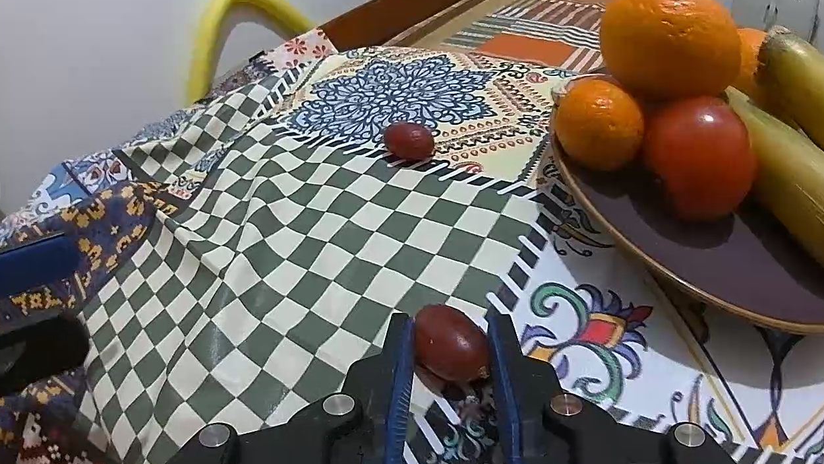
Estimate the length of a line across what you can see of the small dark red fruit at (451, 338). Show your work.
Physical size ≈ 2.4 cm
Edge pixels: (451, 307), (451, 385)
Size in pixels = 385 − 307 = 78 px
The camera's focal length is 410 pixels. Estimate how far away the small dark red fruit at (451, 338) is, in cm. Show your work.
Distance from the camera = focal length × physical size ÷ size in pixels = 410 × 2.4 ÷ 78 = 12.6 cm
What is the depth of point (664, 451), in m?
0.064
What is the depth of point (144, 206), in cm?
19.8
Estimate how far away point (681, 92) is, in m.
0.131
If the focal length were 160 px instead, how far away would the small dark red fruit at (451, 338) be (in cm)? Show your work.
Distance from the camera = focal length × physical size ÷ size in pixels = 160 × 2.4 ÷ 78 = 4.9 cm
